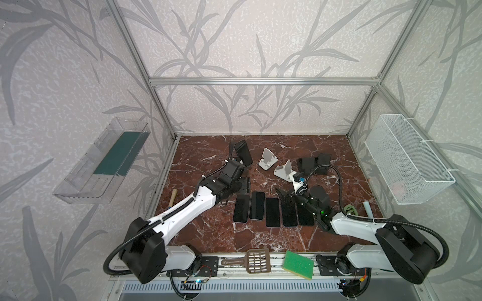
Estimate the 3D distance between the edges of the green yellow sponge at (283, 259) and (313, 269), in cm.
12.2
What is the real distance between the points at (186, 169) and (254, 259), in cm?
60.4
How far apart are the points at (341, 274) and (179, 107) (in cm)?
116.5
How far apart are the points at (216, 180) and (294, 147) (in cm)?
70.3
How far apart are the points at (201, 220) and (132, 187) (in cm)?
36.2
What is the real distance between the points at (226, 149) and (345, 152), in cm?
75.1
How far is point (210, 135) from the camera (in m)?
1.254
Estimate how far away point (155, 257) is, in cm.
41.2
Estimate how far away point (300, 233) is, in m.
0.846
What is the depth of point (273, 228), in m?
0.860
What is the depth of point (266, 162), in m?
1.058
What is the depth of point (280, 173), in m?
1.044
